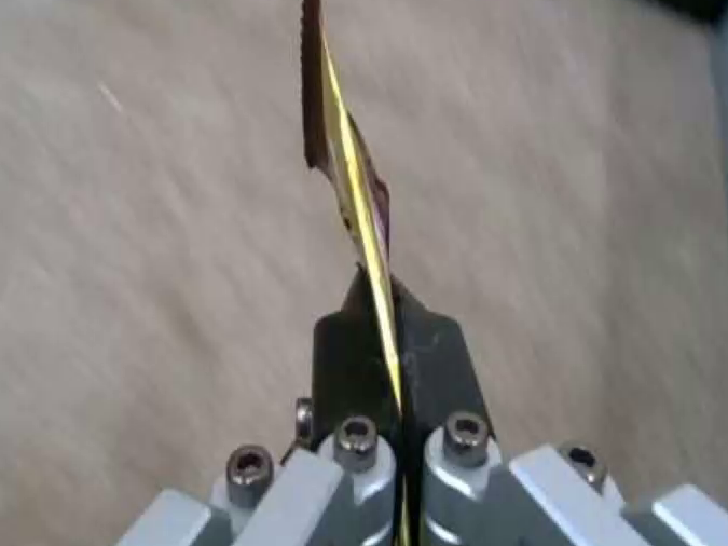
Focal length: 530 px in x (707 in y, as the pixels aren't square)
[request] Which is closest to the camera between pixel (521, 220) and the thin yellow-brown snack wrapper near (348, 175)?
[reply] The thin yellow-brown snack wrapper near (348, 175).
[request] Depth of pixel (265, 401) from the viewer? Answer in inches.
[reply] 13.6 inches.
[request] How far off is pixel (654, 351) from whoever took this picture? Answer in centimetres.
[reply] 44.7 centimetres.
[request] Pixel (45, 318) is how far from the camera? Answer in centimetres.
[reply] 33.9 centimetres.
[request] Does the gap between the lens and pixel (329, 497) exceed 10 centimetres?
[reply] No.
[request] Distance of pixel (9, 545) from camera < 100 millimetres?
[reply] No.
